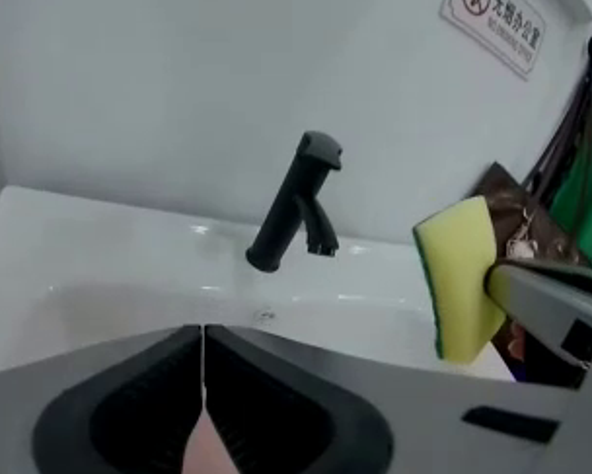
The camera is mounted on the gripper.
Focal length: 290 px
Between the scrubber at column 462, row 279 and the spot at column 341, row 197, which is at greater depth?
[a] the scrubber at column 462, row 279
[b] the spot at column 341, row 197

[b]

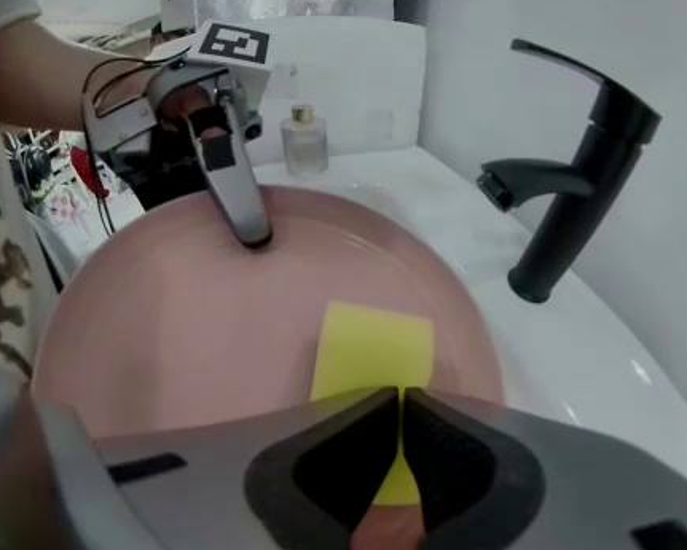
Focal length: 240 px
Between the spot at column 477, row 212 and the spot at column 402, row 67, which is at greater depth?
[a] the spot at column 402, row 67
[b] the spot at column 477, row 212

[a]

